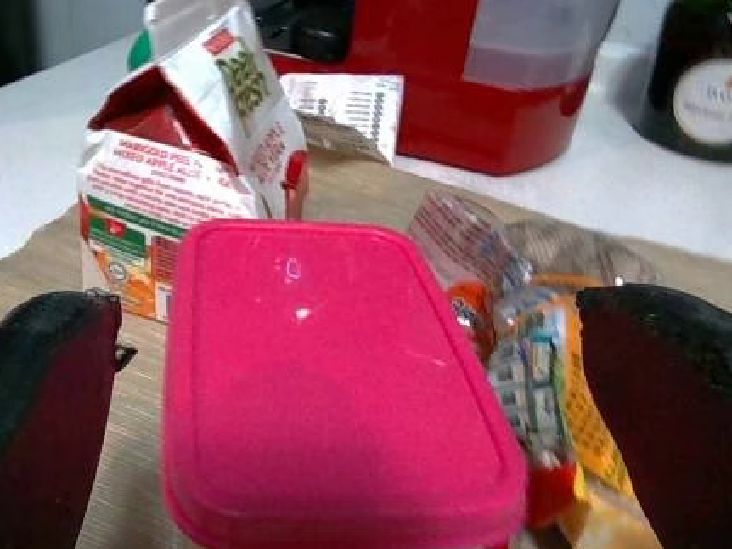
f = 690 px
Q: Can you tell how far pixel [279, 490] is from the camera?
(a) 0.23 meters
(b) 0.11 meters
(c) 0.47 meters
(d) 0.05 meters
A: (b)
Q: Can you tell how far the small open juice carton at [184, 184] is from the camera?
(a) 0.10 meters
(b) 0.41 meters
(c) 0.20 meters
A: (c)
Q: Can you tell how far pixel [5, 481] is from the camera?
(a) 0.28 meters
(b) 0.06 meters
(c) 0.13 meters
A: (b)
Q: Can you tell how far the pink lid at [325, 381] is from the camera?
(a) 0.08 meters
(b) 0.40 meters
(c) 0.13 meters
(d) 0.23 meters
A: (c)
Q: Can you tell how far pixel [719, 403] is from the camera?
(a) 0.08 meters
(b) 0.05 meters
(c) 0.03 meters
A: (a)
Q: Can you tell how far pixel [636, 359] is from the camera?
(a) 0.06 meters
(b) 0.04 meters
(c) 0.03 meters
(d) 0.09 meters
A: (d)
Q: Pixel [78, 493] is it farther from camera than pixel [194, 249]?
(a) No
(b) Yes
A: (a)
